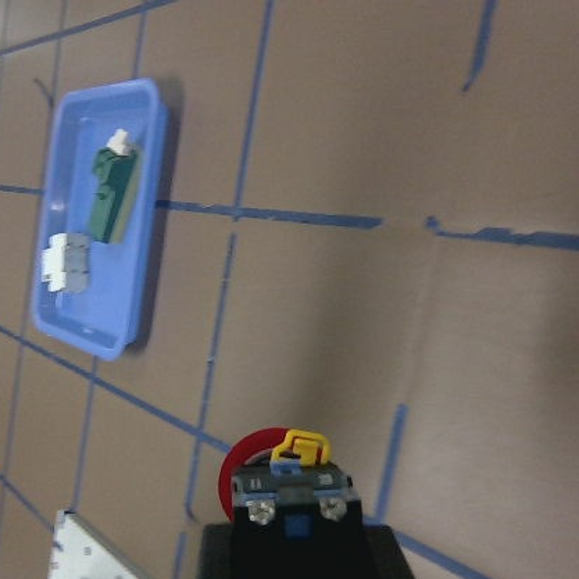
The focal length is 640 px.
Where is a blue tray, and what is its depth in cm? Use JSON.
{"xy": [97, 318], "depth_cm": 89.6}
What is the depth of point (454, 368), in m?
0.481
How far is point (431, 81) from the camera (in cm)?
50.2
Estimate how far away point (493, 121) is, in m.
0.461
